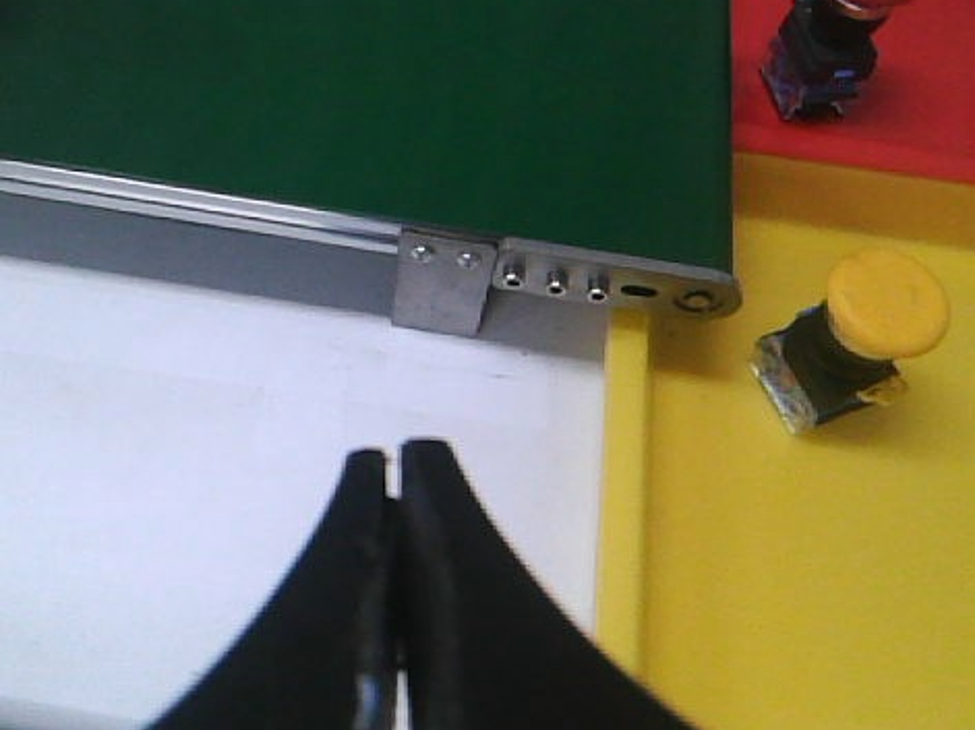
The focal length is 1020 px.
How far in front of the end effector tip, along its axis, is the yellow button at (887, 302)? Looks like 0.202 m.
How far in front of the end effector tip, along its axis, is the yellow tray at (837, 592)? Looks like 0.190 m.
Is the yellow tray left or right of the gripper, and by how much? For the yellow tray: 0.148 m to the right.
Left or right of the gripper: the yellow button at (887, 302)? For the yellow button at (887, 302), it's right.
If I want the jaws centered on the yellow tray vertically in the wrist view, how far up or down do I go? Approximately 0.162 m down.
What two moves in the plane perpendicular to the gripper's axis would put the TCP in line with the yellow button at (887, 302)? The gripper should go 0.153 m to the right and 0.060 m down.
